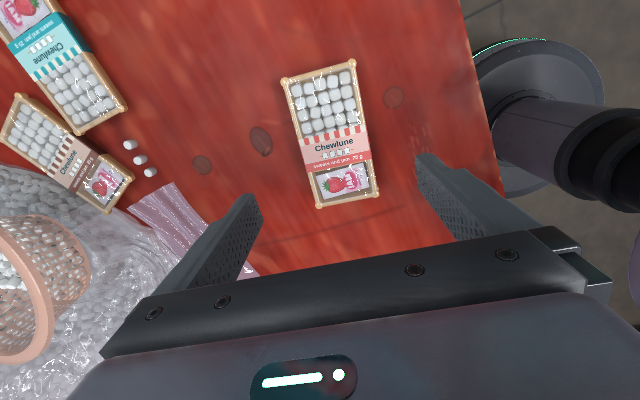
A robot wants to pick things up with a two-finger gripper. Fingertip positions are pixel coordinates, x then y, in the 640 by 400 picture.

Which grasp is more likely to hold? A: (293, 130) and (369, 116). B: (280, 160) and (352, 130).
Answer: A

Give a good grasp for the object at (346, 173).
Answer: [[293, 146], [375, 127]]

